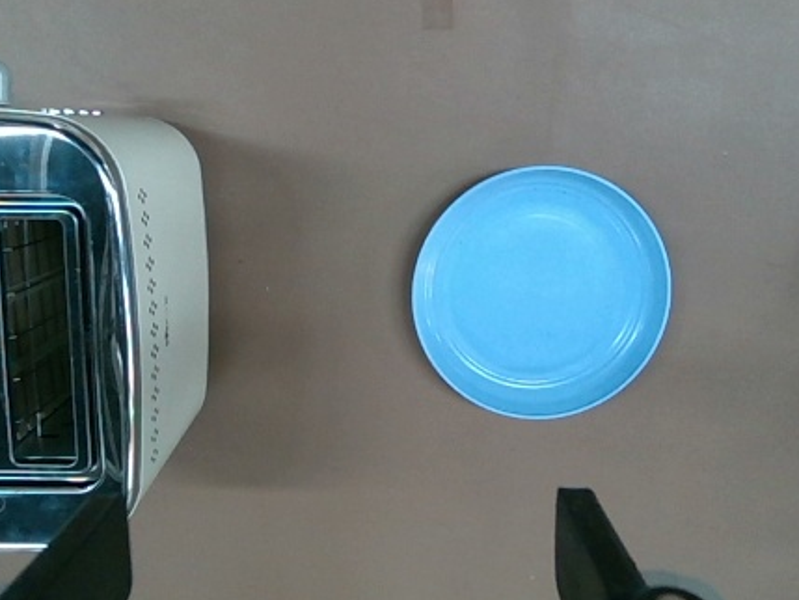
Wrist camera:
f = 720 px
[request] What's the lateral misalignment of the cream toaster at (146, 304) relative to the jaws? Reply in plain English.
[reply] The TCP must translate sideways to align with the cream toaster at (146, 304), by 13.0 cm left.
[request] Would the cream toaster at (146, 304) remain out ahead of the end effector after it moves 10 cm forward? Write 1 for yes and 0 for no.
[reply] 1
